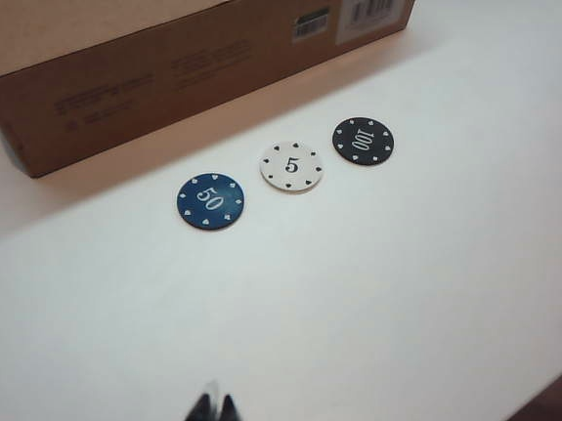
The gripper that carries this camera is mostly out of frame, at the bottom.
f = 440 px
the black chip at pixel <362, 140> distance (gripper tips) - 224 mm.
finger-to-white chip at pixel <290, 166> gap - 193 mm.
